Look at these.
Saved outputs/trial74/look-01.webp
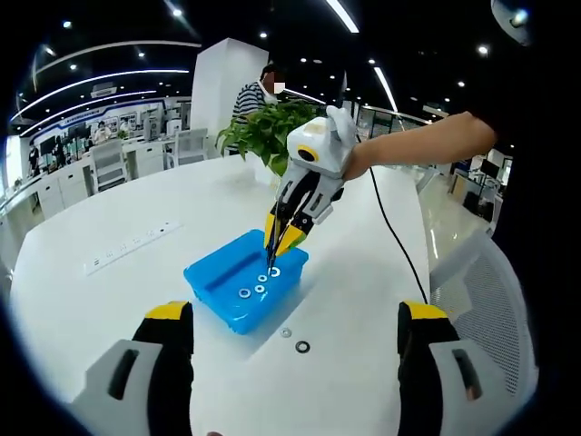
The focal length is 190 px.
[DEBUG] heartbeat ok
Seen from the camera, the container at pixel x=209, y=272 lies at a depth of 0.28 m.
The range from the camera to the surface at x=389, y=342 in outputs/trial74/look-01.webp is 0.22 m.
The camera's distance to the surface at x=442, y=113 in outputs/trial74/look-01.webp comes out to 3.73 m.
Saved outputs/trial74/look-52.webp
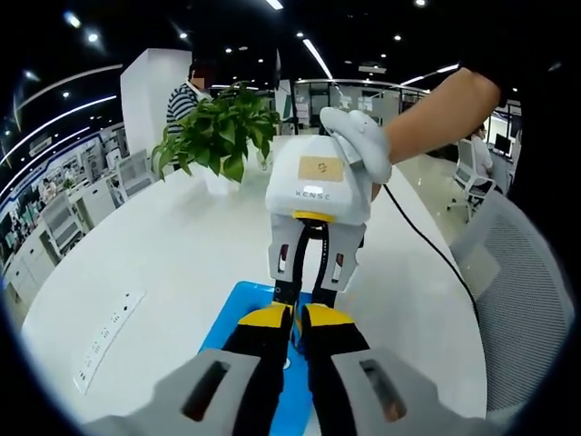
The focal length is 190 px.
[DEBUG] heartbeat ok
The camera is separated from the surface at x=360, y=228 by 0.16 m.
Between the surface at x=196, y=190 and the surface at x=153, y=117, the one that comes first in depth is the surface at x=196, y=190.
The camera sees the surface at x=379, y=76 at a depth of 4.35 m.
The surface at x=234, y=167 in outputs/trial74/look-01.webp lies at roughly 0.94 m from the camera.
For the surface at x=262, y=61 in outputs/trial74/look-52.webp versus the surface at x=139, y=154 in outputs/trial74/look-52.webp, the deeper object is the surface at x=262, y=61 in outputs/trial74/look-52.webp.
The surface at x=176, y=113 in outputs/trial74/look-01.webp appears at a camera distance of 4.23 m.
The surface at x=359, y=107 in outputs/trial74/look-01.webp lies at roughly 5.42 m from the camera.
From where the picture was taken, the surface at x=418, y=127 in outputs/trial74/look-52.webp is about 0.16 m away.
